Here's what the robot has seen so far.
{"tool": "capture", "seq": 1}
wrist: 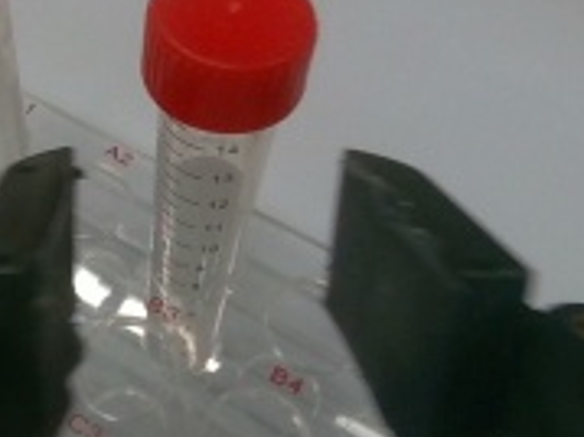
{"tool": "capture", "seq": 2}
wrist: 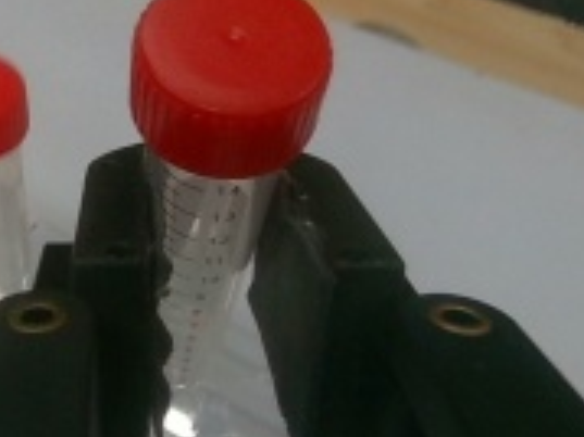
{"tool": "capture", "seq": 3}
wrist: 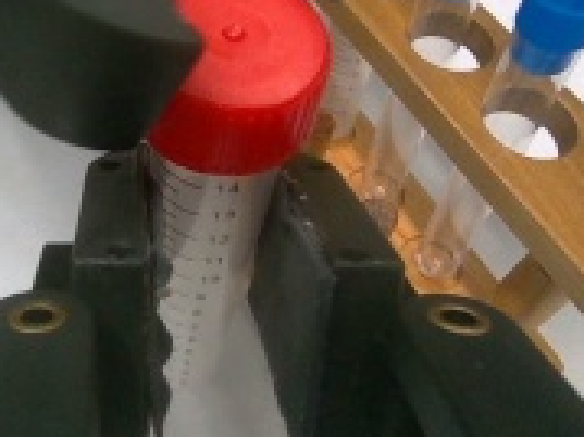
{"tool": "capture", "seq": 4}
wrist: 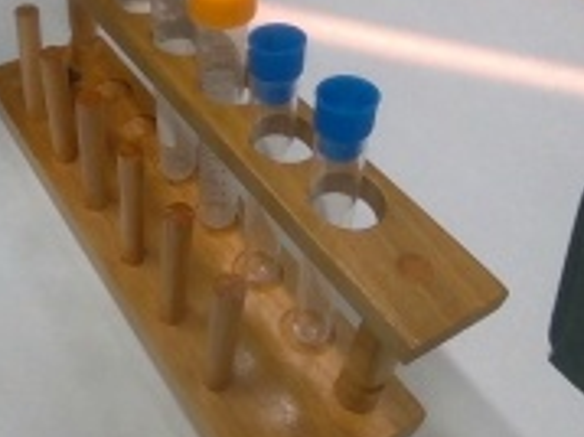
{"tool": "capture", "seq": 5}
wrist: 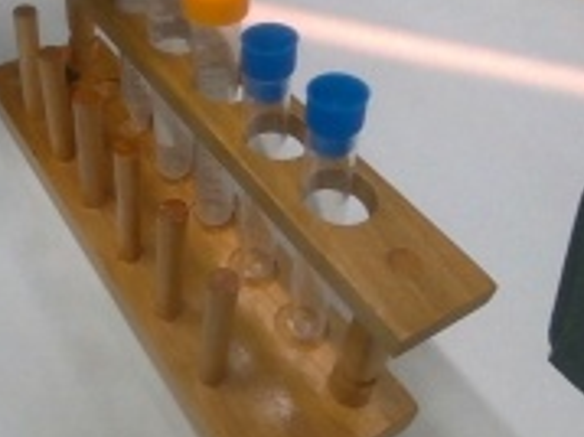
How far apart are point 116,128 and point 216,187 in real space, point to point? 7.1 cm
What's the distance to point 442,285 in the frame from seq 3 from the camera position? 23.7 cm
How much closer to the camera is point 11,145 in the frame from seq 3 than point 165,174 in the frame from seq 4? 5.1 cm
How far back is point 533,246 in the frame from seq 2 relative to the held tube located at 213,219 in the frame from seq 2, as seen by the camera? 22.2 cm
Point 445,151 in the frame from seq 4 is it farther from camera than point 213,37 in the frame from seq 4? yes
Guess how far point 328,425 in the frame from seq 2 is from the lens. 8.5 cm
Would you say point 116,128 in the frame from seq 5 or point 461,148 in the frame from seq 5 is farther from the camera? point 461,148 in the frame from seq 5
